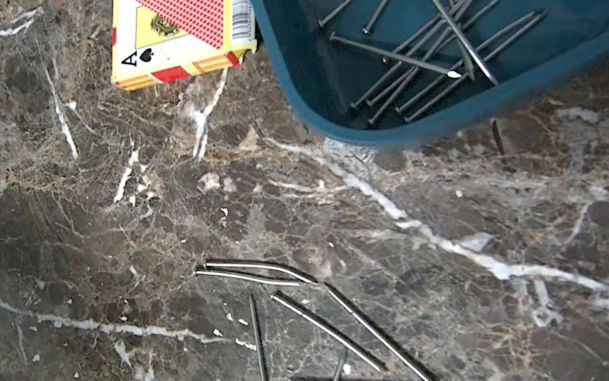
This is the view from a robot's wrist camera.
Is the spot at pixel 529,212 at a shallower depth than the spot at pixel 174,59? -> Yes.
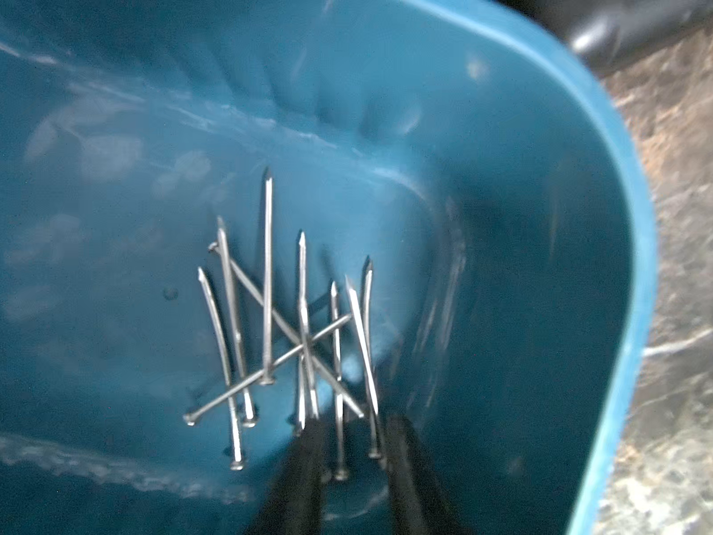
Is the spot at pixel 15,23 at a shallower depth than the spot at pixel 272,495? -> No.
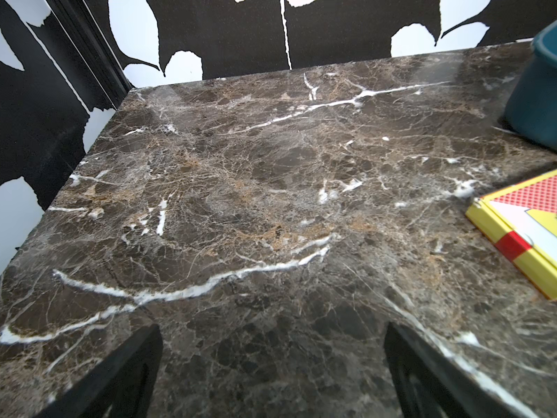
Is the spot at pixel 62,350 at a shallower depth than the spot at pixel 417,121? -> Yes.
